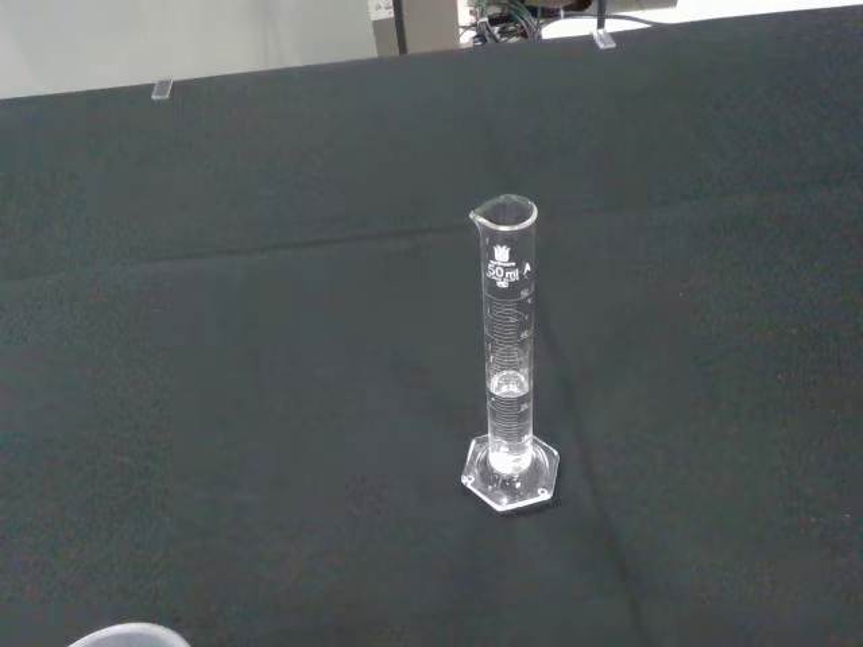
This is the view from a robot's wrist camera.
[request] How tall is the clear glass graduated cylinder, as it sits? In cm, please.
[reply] I'd say 19.6 centimetres.
